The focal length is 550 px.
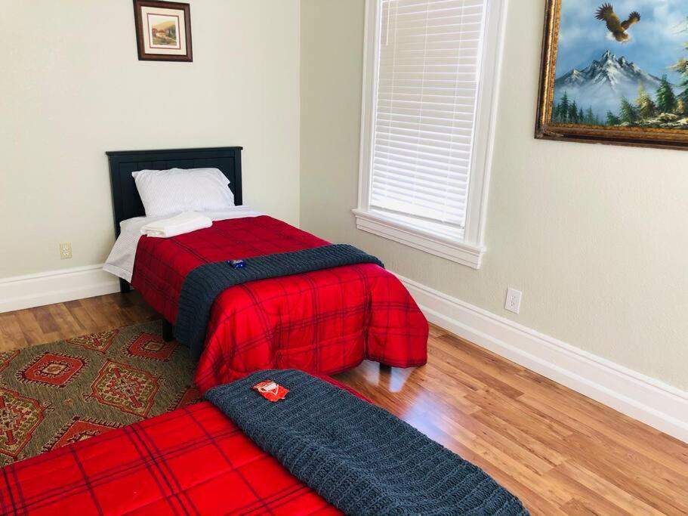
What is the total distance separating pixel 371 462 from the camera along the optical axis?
1.43 metres

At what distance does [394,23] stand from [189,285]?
82.1 inches

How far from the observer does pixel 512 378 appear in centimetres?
289

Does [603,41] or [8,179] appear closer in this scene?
[603,41]

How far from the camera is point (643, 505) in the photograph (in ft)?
6.64

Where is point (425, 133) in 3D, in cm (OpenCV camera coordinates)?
(50, -76, 338)

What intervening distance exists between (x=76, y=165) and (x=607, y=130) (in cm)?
309

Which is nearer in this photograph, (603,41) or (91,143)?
(603,41)

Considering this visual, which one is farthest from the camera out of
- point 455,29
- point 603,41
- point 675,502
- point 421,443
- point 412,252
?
point 412,252

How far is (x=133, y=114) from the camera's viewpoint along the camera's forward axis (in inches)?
146

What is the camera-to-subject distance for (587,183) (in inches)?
104

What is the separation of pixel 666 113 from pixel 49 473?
251cm

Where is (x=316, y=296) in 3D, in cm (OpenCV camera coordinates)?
(-13, 18, 257)

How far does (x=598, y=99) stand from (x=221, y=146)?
8.62 ft

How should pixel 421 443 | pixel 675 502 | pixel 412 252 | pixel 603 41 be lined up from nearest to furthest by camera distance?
pixel 421 443 < pixel 675 502 < pixel 603 41 < pixel 412 252

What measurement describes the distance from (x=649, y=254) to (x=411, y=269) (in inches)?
59.5

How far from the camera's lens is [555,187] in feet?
9.08

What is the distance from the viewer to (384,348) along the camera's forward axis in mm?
2768

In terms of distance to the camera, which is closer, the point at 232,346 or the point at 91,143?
the point at 232,346

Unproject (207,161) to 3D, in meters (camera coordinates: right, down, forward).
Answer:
(-1.00, -0.71, 4.06)

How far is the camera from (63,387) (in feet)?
8.69

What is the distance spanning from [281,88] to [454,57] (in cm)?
166

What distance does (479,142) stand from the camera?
3.04 metres
